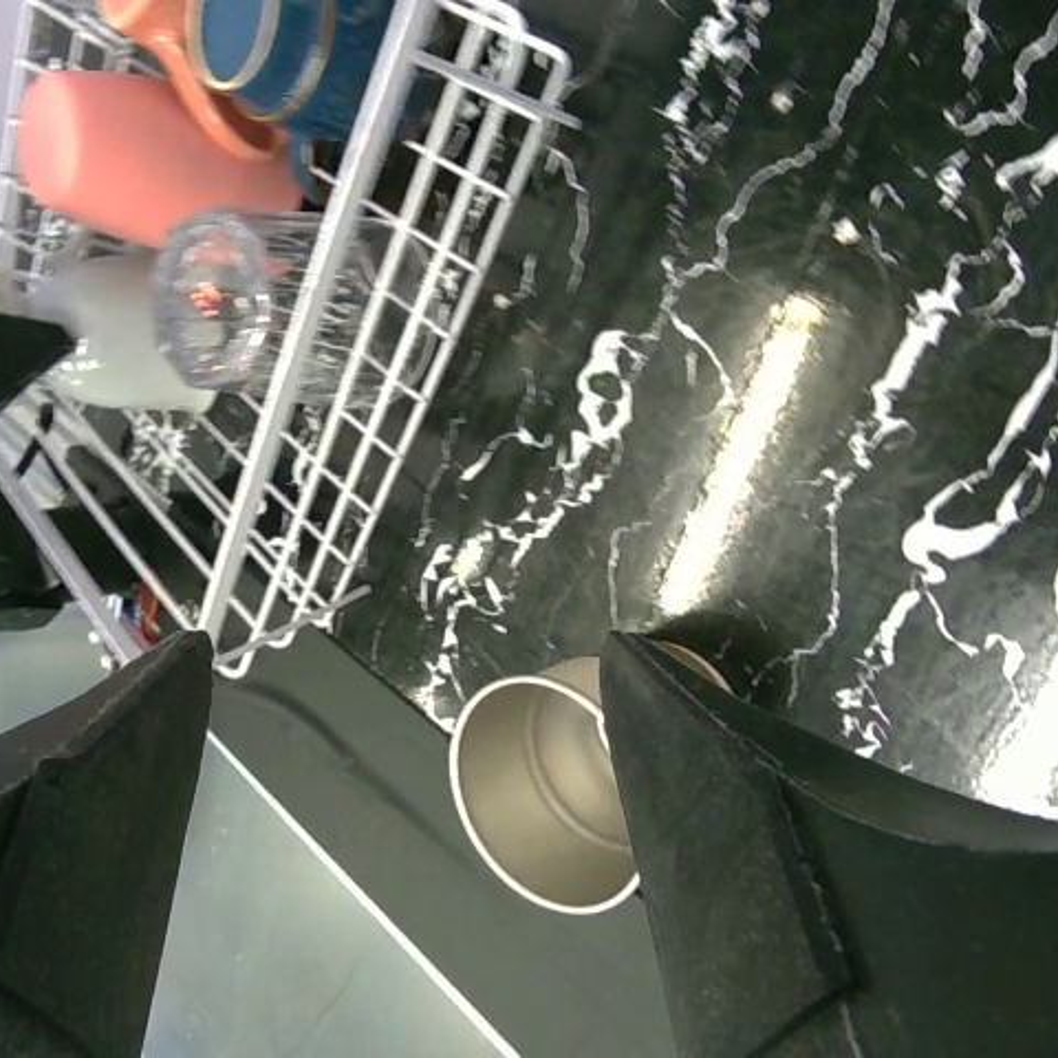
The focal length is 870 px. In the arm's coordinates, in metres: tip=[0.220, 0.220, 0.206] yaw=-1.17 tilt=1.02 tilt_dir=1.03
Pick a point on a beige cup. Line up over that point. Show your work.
Beige cup: at (530, 759)
Going straight down, the gripper lands at: (810, 546)
Offset right in the picture: about -0.084 m
Offset up in the picture: about -0.083 m
Picture right, in the arm's axes = (cos(yaw), sin(yaw)) = (cos(-1.17), sin(-1.17)) = (0.390, -0.921)
Picture up, in the arm's axes = (-sin(yaw), cos(yaw)) = (0.921, 0.390)
Move = offset right * picture right + offset up * picture up = -0.084 * (0.390, -0.921) + (-0.083) * (0.921, 0.390) = (-0.109, 0.045) m
Target = tip + move = (0.220, 0.220) + (-0.109, 0.045) = (0.111, 0.265) m
Distance to move = sqrt((-0.109)^2 + 0.045^2) = 0.118 m
Lined up before moving (within 0.02 m)? 0.118 >= 0.02, so no
